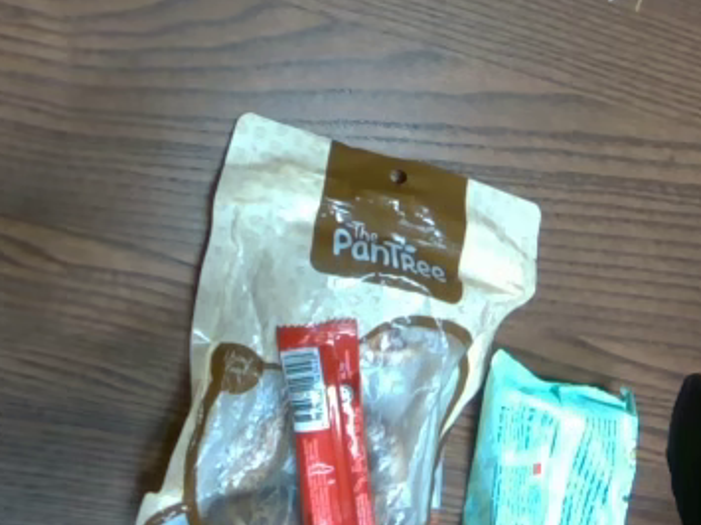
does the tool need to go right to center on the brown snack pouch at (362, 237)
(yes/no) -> yes
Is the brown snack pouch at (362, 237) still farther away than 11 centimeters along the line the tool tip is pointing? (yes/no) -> yes
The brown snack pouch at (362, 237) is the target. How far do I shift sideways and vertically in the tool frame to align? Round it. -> Move the gripper 1 inch to the right and 3 inches down.
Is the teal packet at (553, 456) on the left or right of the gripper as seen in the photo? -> Right, that's it.
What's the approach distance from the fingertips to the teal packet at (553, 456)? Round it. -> 5 inches from the fingertips.
